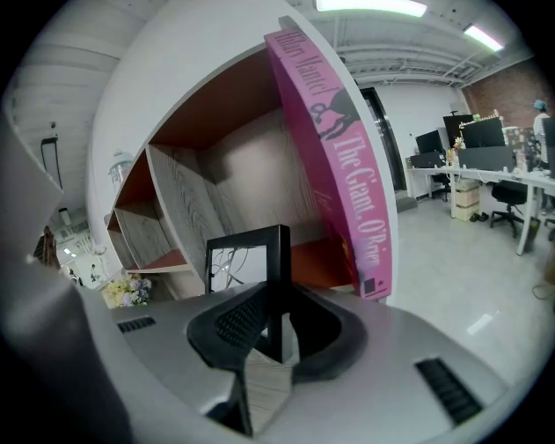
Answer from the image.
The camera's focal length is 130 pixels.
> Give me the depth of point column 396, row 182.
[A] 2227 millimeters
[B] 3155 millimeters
[A] 2227 millimeters
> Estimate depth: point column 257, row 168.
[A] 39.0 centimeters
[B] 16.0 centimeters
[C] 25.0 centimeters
[C] 25.0 centimeters
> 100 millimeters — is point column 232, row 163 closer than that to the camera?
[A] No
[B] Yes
[A] No
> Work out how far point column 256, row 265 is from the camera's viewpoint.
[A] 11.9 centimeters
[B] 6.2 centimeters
[A] 11.9 centimeters
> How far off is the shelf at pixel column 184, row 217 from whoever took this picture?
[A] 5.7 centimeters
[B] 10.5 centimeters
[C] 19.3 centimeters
[C] 19.3 centimeters
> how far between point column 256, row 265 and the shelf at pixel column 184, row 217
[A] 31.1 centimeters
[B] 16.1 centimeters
[B] 16.1 centimeters
